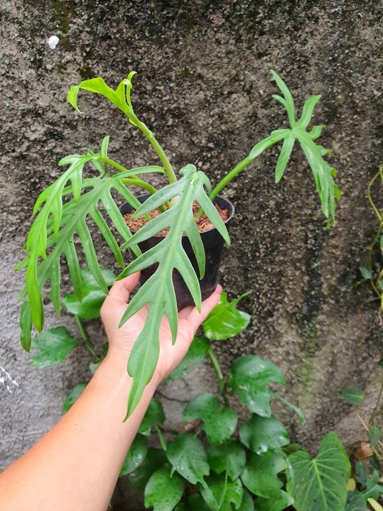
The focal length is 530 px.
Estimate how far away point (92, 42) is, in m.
0.625
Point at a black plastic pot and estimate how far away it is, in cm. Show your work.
Location: (210, 253)
Edges: (177, 305), (227, 199)
Apparent size = √((227 − 177)² + (305 − 199)²) = 117 px
Physical size ≈ 12.8 cm
Depth = focal length × physical size ÷ apparent size = 530 × 12.8 ÷ 117 = 58.0 cm
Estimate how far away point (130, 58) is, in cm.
63.3
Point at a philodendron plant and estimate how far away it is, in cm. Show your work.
Location: (175, 215)
Edges: (22, 297), (319, 99)
Apparent size = √((319 − 22)² + (297 − 99)²) = 357 px
Physical size ≈ 34.1 cm
Depth = focal length × physical size ÷ apparent size = 530 × 34.1 ÷ 357 = 50.6 cm
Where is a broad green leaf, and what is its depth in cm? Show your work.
Location: (165, 269)
Edges: (128, 414), (193, 167)
Apparent size = √((193 − 128)² + (414 − 167)²) = 255 px
Physical size ≈ 23.0 cm
Depth = focal length × physical size ÷ apparent size = 530 × 23.0 ÷ 255 = 47.8 cm
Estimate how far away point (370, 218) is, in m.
0.748
